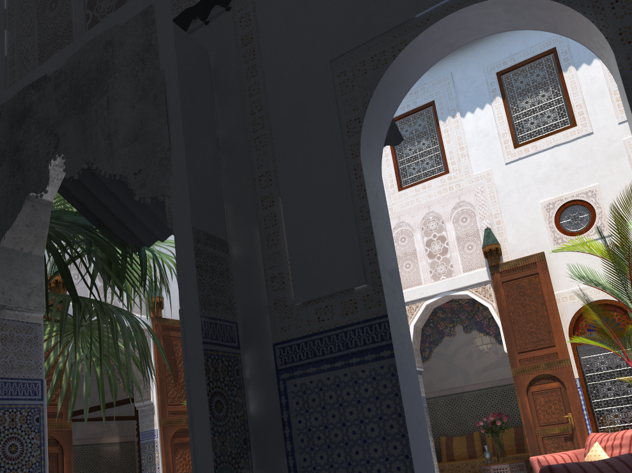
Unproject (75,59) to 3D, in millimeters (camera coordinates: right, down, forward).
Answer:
(-909, -662, 2242)

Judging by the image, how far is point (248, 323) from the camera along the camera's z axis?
1892mm

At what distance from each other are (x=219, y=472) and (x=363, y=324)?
0.62 m

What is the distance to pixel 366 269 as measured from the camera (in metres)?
1.70

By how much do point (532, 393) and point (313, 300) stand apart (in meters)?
4.58

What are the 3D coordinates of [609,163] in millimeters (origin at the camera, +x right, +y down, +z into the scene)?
(2966, -721, 5845)

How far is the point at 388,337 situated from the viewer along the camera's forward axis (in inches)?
63.2

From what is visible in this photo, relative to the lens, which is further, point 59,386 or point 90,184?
point 59,386

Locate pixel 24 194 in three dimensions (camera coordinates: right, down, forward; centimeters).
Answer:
(-114, -16, 223)

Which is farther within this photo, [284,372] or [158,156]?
[158,156]

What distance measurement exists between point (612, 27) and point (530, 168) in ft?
16.3

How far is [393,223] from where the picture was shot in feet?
22.7

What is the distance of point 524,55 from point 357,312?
5854 millimetres

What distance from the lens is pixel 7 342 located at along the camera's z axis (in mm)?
2299

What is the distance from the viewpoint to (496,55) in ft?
22.4

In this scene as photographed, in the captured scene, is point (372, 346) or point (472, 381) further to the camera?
point (472, 381)

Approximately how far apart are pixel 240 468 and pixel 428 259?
16.9ft

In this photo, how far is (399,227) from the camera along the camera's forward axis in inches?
270

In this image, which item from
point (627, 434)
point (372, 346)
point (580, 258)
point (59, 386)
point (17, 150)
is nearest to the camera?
point (372, 346)

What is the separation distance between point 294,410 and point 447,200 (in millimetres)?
5265

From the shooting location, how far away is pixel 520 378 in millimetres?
5613

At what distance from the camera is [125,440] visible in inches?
338

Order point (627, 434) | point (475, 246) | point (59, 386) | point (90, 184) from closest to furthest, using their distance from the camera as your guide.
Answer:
point (90, 184), point (627, 434), point (59, 386), point (475, 246)
